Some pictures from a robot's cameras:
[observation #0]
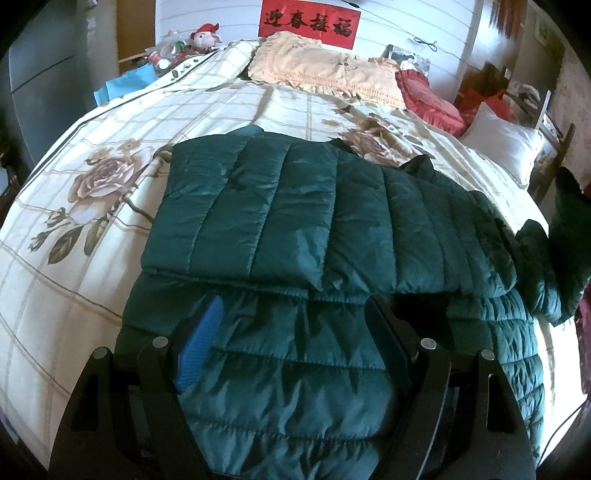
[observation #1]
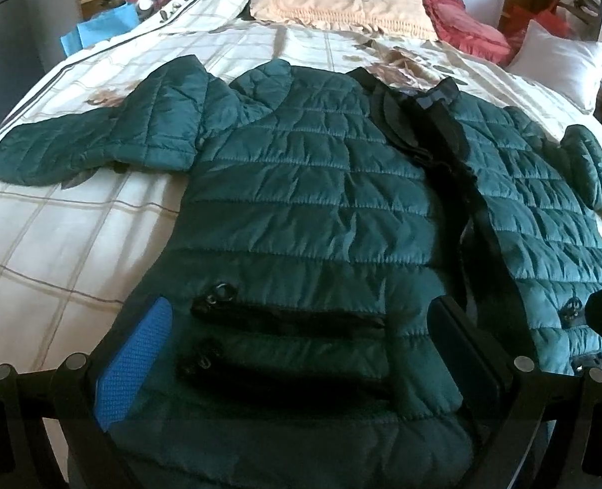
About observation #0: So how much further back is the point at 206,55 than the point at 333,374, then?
Looks like 56.1 cm.
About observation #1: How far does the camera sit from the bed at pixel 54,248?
22.2 cm.
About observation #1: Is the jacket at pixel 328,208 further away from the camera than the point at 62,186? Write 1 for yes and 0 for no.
0
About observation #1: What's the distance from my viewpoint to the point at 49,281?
About 20.2 cm.
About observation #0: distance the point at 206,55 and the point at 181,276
About 102.3 cm.
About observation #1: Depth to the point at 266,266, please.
Somewhere near 19.5 cm.
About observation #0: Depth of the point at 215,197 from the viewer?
Around 17.7 cm.
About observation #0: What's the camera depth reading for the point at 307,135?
Somewhere near 36.5 cm.
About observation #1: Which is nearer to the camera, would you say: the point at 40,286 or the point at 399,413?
The point at 399,413 is the nearer one.
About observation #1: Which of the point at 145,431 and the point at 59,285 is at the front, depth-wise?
The point at 145,431 is nearer.
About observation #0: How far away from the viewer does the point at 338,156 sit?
About 21.8 cm from the camera.
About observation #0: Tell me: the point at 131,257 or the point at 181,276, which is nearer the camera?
Looks like the point at 181,276.
